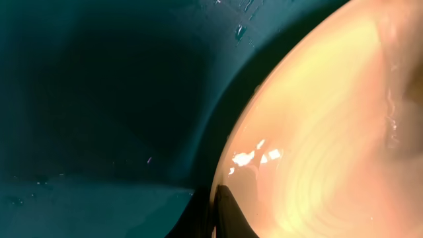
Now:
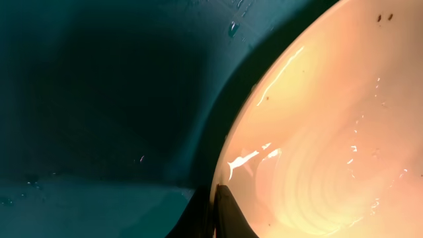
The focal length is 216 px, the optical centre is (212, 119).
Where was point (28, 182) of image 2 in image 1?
[38, 183]
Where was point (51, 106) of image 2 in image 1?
[60, 107]
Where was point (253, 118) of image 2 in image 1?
[259, 120]
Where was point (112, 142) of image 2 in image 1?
[120, 143]
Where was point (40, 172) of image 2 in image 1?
[49, 173]
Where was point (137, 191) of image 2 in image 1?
[143, 192]
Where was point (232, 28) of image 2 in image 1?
[239, 31]
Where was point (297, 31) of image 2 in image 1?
[304, 34]
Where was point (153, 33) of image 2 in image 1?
[160, 36]
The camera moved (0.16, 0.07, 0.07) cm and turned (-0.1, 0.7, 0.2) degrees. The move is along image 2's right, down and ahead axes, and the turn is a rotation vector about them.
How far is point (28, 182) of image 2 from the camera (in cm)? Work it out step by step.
In image 1: (38, 183)
Lens distortion: small
With the camera's turn undone = (38, 183) rotated by (0.1, -0.7, -0.2) degrees = (34, 184)
Parallax in x = 34 - 28 = 6 px, too small to triangulate
Depth ~ 9.0 cm
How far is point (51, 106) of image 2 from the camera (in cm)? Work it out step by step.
In image 1: (60, 107)
Lens distortion: small
With the camera's turn undone = (60, 107) rotated by (0.1, -0.7, -0.2) degrees = (56, 107)
Parallax in x = 56 - 51 = 5 px, too small to triangulate
Depth ~ 8.0 cm
